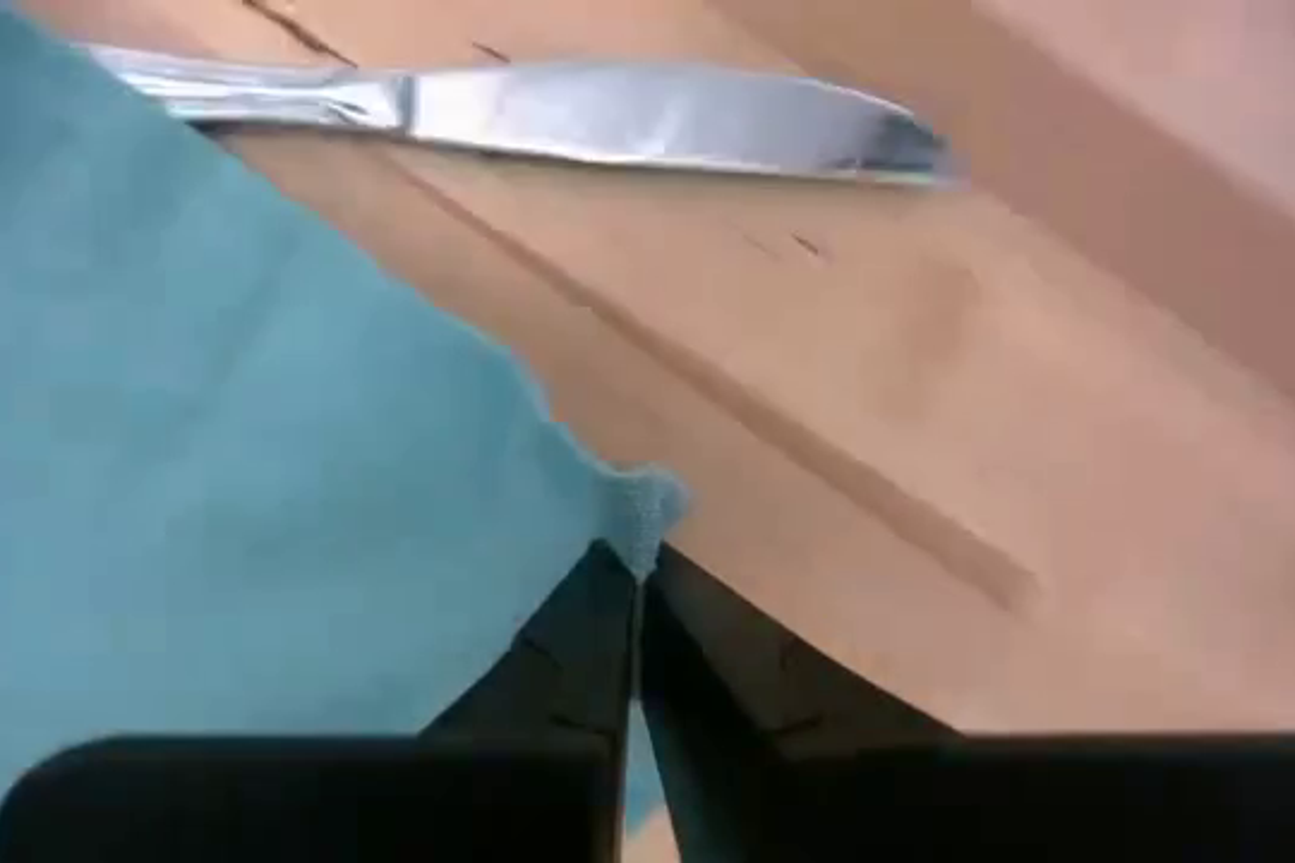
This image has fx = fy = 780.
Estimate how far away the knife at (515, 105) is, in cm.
15.4
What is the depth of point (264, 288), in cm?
14.9
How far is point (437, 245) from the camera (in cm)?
15.6
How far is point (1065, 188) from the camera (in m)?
0.160
